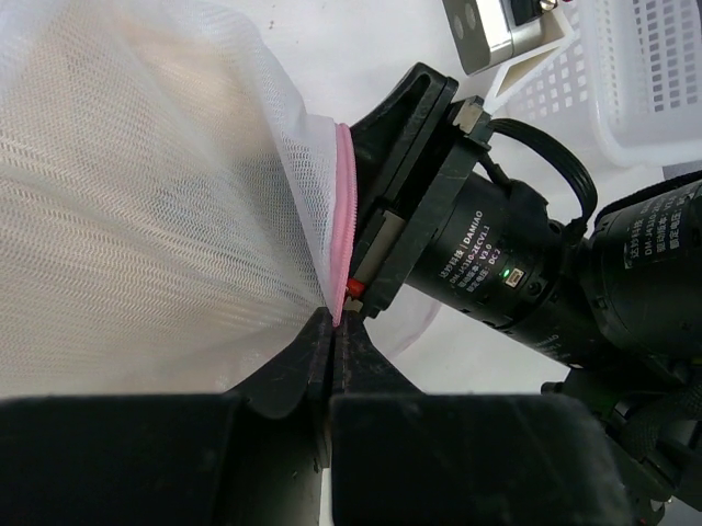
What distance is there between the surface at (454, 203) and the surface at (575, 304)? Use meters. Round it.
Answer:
0.07 meters
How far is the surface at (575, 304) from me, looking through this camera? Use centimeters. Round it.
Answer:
17 centimeters
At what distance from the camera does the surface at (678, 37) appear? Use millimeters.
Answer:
452 millimeters
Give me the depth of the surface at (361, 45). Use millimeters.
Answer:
310 millimeters
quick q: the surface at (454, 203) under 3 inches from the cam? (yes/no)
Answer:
no
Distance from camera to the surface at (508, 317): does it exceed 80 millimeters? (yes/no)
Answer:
yes
